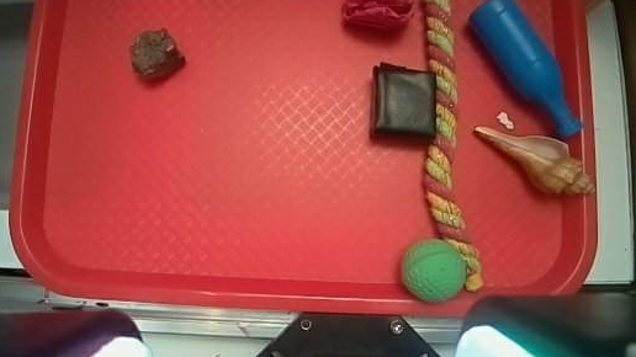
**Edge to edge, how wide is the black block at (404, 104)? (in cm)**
Roughly 4.2 cm

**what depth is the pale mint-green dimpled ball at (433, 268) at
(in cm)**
Roughly 26.2 cm

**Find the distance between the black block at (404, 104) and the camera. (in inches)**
Roughly 10.9 in

